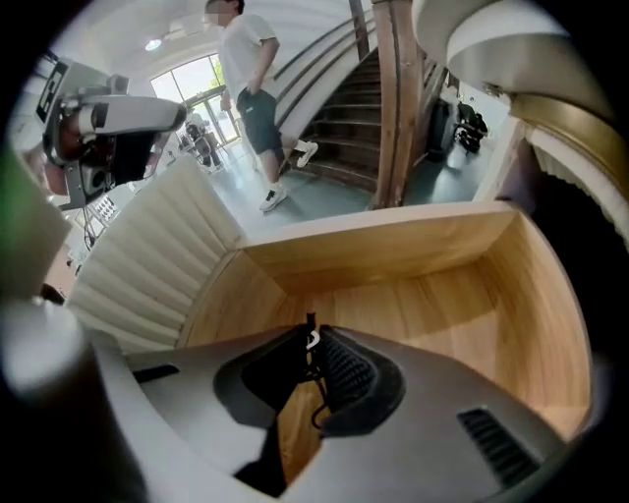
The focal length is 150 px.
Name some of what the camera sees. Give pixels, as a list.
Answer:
- ribbed white panel (158,256)
- thin dark wire (314,419)
- open drawer (443,294)
- person (250,88)

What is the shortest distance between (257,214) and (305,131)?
1.218 m

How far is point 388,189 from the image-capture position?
790 mm

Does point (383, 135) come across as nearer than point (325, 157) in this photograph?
Yes

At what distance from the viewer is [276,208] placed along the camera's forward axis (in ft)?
4.200

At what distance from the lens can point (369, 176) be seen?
103.4 centimetres

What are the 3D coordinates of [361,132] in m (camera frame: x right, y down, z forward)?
(0.417, -1.138, 1.139)

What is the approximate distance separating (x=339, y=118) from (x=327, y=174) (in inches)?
29.53

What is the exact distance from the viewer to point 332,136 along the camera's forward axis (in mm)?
1363

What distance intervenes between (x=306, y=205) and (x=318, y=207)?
0.399 feet

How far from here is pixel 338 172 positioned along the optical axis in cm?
119.3

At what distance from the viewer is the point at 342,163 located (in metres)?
1.238

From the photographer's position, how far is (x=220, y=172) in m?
2.474

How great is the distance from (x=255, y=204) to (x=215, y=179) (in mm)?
1800

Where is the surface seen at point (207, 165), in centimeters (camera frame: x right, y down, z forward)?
(-276.3, -221.1, 293.1)

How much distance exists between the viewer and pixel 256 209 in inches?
53.28

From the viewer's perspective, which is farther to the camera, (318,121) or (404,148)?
(318,121)

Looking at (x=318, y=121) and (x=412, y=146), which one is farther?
(x=318, y=121)
